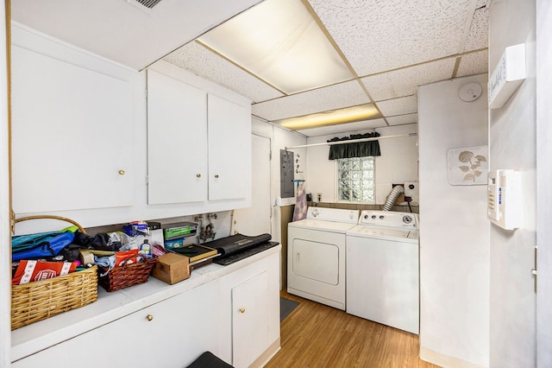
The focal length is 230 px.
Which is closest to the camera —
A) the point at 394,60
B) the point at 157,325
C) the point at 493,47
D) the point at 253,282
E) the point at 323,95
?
the point at 493,47

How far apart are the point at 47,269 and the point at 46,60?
933mm

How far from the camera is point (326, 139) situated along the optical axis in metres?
3.73

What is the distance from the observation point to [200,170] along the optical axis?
1.73 metres

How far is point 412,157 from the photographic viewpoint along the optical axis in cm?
306

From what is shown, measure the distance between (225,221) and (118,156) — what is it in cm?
128

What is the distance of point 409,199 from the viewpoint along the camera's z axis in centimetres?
303

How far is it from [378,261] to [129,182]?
2442 mm

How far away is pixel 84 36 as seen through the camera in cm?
107

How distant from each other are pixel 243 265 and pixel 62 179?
3.93 ft

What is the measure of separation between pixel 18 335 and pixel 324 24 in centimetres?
187

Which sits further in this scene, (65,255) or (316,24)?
(316,24)

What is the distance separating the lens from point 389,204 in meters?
3.05

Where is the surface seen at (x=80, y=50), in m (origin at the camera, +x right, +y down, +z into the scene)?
(-0.99, -0.67, 1.14)

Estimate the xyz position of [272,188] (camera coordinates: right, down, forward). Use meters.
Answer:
(-0.05, 0.06, 3.08)

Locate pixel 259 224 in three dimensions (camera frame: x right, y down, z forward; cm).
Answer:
(-21, 50, 284)

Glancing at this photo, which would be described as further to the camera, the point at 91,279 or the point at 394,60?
the point at 394,60

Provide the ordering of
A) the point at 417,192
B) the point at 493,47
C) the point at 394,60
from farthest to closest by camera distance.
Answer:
the point at 417,192 > the point at 394,60 > the point at 493,47

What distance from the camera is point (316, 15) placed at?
44.5 inches

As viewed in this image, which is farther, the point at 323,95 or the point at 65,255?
the point at 323,95

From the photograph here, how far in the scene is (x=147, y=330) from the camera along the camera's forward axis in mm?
1138

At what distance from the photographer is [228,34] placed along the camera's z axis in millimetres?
1286

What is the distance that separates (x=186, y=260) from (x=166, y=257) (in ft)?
0.43
